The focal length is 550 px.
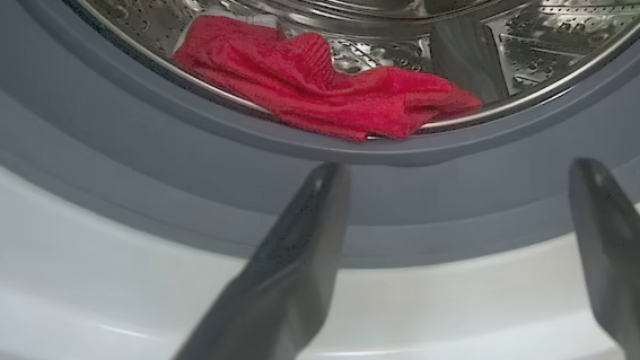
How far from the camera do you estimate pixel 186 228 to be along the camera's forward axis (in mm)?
286

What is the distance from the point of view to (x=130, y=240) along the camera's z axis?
287 mm

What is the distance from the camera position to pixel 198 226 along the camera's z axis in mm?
285

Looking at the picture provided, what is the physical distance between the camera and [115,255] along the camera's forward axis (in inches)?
11.21
